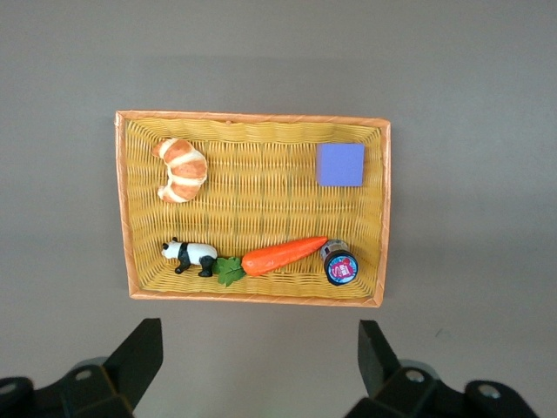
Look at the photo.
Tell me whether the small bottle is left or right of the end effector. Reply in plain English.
Should be right.
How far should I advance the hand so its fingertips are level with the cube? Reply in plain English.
About 32.9 cm along the axis.
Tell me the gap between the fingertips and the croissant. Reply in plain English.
roughly 38.1 cm
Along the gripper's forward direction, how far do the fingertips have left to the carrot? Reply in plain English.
Around 36.9 cm forward.
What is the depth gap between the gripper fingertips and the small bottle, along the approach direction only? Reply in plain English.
31.6 cm more.
